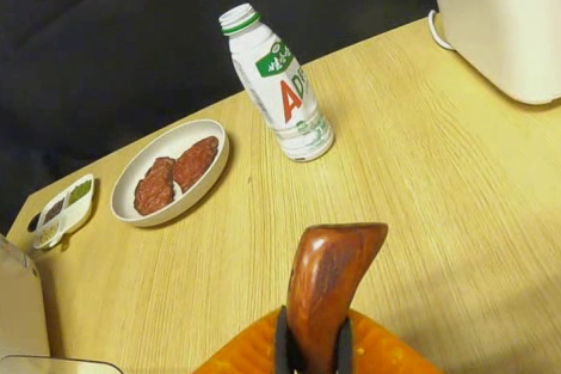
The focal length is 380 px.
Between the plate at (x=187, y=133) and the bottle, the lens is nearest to the bottle.
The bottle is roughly 0.06m across.
